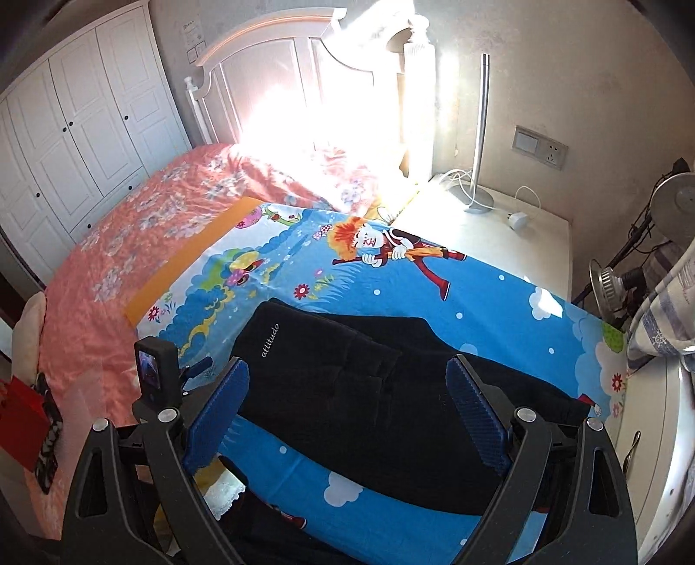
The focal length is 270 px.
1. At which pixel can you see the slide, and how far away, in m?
I can't tell, because I don't see any slide.
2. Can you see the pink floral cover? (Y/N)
Y
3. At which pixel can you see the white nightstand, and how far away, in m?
(513, 235), 0.622m
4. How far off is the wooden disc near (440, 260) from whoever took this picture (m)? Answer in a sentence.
I don't see a wooden disc.
